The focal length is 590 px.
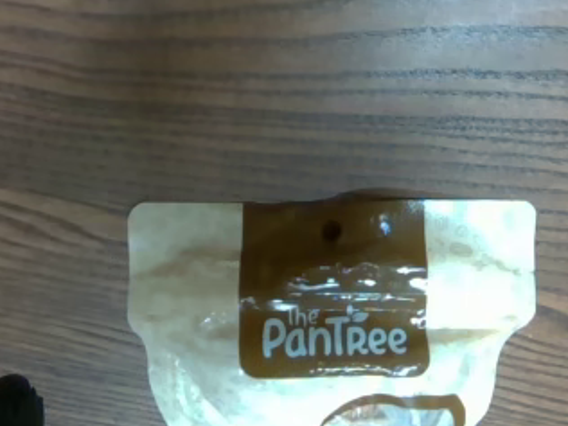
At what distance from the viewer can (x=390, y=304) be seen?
8.39 inches

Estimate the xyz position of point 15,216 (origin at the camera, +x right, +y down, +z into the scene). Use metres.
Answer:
(-0.104, 0.001, 0.238)

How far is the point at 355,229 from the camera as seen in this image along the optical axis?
8.56 inches

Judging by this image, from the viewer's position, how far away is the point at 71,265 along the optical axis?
0.243m

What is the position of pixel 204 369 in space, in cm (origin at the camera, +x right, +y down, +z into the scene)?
(-3.0, 5.9, 22.7)

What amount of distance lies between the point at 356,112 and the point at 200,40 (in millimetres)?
61

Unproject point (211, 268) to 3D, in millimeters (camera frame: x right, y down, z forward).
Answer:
(-27, 21, 223)

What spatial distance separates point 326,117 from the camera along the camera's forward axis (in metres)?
0.215

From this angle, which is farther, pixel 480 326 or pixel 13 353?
pixel 13 353

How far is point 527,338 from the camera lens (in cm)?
23.6

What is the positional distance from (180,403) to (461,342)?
11.6 cm

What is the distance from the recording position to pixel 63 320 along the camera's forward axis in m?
0.251

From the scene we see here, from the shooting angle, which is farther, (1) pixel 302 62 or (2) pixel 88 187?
(2) pixel 88 187

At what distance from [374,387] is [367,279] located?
0.040 meters

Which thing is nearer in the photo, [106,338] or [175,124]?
[175,124]

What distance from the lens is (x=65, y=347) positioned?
25.5 cm

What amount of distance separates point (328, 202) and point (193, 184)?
0.052 meters

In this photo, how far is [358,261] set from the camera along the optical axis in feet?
0.705

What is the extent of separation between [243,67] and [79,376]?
0.150 m

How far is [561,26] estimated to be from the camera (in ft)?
0.644

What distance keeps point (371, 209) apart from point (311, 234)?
2.4 centimetres

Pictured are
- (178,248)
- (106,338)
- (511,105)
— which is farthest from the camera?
(106,338)

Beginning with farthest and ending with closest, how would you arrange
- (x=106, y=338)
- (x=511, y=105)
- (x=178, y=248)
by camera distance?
(x=106, y=338)
(x=178, y=248)
(x=511, y=105)
